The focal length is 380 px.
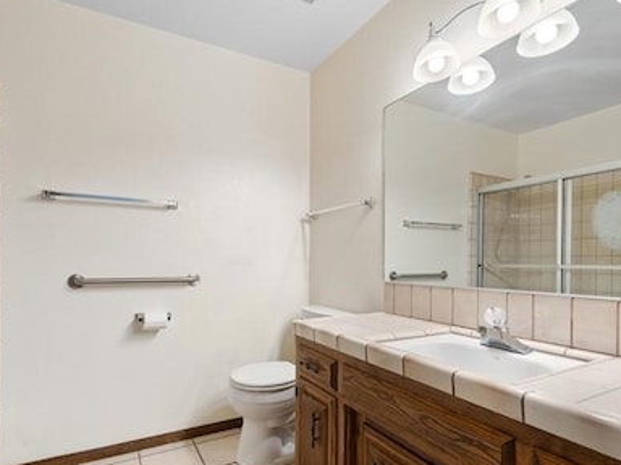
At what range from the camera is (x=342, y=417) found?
1.24 metres

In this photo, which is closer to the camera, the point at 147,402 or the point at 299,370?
the point at 299,370

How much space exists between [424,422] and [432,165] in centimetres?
115

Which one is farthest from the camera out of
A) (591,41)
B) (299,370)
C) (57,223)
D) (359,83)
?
(359,83)

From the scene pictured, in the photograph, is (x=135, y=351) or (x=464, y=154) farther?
(x=135, y=351)

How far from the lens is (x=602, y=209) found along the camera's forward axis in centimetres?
118

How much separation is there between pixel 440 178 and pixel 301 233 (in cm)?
103

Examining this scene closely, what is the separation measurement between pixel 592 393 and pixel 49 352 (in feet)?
6.74

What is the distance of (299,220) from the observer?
97.7 inches

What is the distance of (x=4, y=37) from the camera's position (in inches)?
68.6

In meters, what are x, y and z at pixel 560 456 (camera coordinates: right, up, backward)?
(0.45, -0.41, -0.69)

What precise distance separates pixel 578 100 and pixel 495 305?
71 centimetres

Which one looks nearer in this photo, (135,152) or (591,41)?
(591,41)

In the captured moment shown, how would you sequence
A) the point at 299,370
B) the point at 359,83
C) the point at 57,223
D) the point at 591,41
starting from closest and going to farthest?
the point at 591,41 < the point at 299,370 < the point at 57,223 < the point at 359,83

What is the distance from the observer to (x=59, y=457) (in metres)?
1.70

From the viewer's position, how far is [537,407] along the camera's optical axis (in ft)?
2.36

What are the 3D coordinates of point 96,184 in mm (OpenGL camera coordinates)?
(-1083, 232, -1877)

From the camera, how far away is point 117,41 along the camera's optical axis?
199 cm

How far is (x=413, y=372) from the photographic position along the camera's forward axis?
0.98 meters

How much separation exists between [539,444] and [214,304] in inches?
68.7

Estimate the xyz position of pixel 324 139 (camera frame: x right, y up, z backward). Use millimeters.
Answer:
(73, 568, -2418)

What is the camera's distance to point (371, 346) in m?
1.13

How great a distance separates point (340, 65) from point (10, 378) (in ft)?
7.69
